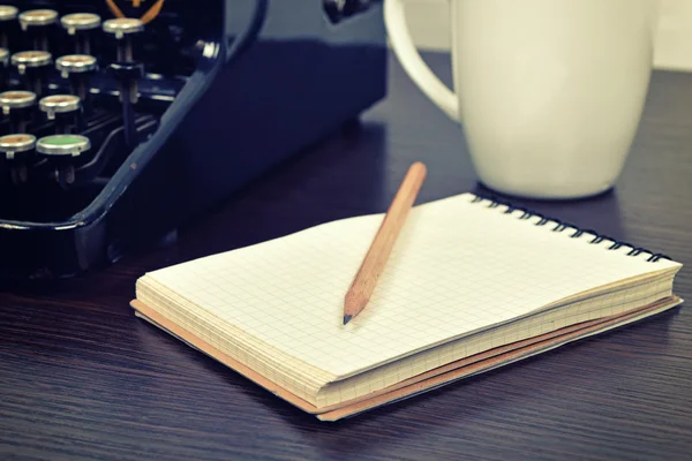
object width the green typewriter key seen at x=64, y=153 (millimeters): 14
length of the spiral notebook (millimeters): 147
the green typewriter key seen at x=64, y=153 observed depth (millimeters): 463
